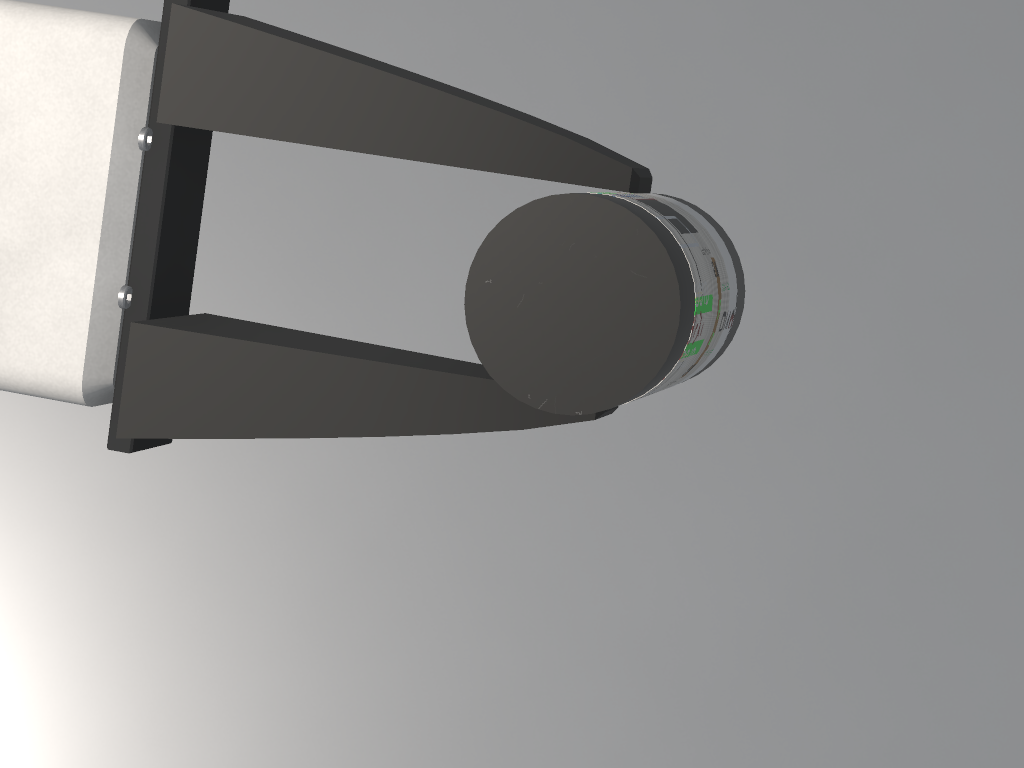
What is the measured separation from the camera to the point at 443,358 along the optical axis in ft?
1.87

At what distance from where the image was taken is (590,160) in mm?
536

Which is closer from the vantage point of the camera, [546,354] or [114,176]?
[546,354]

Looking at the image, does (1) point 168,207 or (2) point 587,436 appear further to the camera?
(2) point 587,436

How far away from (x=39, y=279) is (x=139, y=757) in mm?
180

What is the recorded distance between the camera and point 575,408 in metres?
0.50

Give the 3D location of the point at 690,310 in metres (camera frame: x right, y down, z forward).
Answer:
(0.034, -0.014, 0.501)

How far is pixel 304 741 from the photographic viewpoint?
695 millimetres

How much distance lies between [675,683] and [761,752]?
29 mm

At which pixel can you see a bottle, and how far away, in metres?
(602, 299), 0.494 metres

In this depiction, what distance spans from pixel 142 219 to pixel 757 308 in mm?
224

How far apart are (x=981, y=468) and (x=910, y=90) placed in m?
0.11

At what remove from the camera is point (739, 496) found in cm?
71.3

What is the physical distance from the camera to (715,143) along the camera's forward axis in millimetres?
744

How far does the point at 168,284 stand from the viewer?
1.866 feet

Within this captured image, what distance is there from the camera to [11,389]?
568 millimetres

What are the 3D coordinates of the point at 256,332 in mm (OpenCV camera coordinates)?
(-55, -11, 567)

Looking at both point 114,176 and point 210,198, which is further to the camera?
point 210,198
